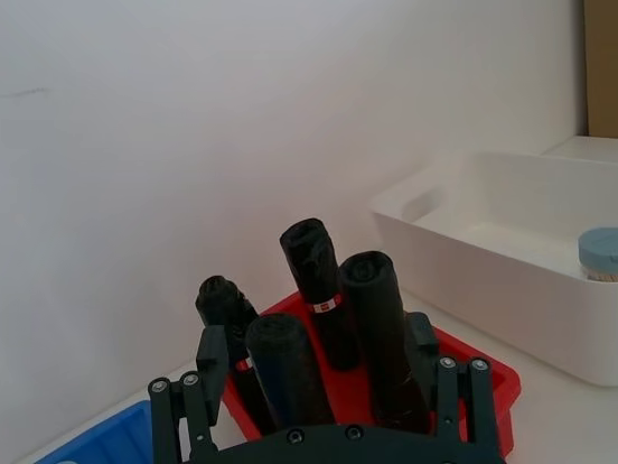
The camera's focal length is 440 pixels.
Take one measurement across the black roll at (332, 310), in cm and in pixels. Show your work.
Physical size: about 15.4 cm
Edge pixels: (298, 223), (354, 366)
Apparent size = sqrt((354 - 298)^2 + (366 - 223)^2) = 154 px
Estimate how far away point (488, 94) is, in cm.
71.2
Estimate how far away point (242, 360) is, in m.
0.37
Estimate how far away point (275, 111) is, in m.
0.54
